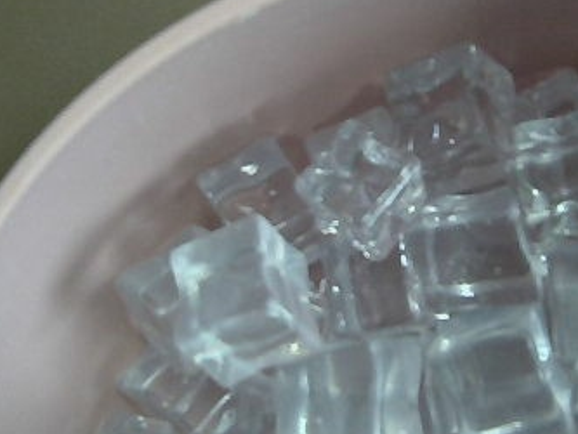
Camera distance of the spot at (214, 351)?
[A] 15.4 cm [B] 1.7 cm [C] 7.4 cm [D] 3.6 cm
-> A
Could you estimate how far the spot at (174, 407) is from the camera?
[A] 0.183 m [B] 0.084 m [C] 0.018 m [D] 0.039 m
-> A
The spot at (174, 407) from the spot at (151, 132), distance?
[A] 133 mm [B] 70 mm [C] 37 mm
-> B
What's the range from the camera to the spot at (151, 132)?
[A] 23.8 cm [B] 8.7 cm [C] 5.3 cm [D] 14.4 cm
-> D
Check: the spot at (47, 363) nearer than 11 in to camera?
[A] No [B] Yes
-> B
